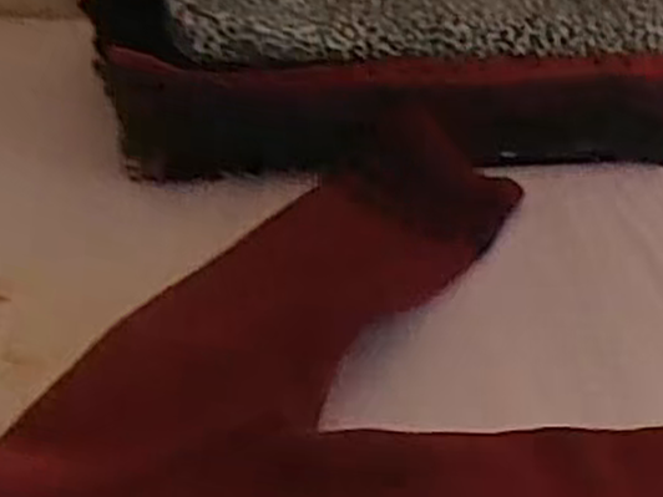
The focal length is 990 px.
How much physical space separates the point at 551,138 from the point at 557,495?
1.177 feet

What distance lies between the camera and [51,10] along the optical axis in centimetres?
98.4

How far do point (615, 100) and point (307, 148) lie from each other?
249mm

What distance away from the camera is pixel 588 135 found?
30.96 inches

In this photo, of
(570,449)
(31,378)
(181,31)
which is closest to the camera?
(570,449)

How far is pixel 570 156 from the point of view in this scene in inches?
31.17

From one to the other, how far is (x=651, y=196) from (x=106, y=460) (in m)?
0.475

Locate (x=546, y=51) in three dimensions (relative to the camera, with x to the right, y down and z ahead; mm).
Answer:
(165, -152, 751)

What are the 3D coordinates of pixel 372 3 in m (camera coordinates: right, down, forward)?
(0.032, -0.196, 0.788)

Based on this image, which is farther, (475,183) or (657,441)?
(475,183)

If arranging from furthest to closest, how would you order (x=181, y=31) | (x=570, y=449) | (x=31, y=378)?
(x=181, y=31)
(x=31, y=378)
(x=570, y=449)

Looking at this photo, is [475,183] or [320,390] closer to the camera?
[320,390]

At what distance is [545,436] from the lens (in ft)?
1.735

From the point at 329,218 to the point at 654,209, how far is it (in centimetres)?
26.2

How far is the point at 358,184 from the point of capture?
2.330 ft

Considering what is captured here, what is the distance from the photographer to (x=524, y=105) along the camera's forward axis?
2.520ft

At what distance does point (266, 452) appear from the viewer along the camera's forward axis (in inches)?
19.91

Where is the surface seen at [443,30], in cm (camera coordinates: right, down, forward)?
(8.4, -16.5, 74.2)

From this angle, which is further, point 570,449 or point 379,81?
point 379,81

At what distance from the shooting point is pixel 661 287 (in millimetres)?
696

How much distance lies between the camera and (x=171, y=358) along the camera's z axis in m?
0.572

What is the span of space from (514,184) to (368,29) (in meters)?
0.160

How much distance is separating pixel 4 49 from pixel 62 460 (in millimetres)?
645
